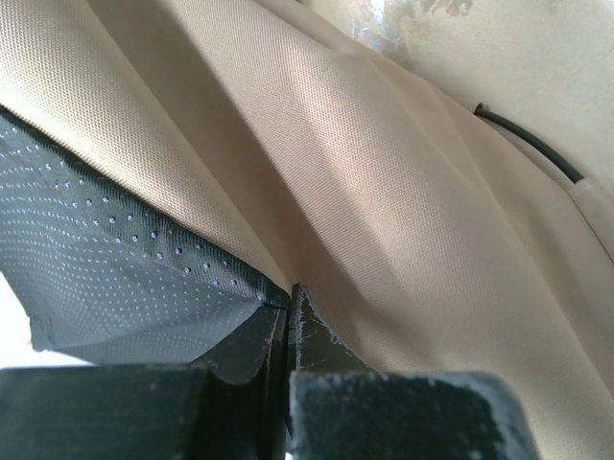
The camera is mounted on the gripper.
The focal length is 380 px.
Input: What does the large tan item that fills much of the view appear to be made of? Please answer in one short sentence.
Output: It appears to be made of woven fabric.
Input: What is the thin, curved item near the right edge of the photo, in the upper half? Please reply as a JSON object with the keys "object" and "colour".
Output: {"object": "cord-like or tube-like strip", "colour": "black"}
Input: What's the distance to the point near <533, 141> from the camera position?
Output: 26.7cm
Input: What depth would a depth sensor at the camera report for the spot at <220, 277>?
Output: 12.6cm
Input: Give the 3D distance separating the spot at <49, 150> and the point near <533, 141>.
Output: 28.8cm
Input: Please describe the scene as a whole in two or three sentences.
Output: The photo is a close view of tan material lying in broad folds, with a dark section covered in small light dots on the left. The dark jaws of a gripper are visible at the bottom, where they meet the edge of the dotted section. A pale, slightly marked surface can be seen in the upper right corner.
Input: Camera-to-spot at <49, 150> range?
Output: 12.0cm
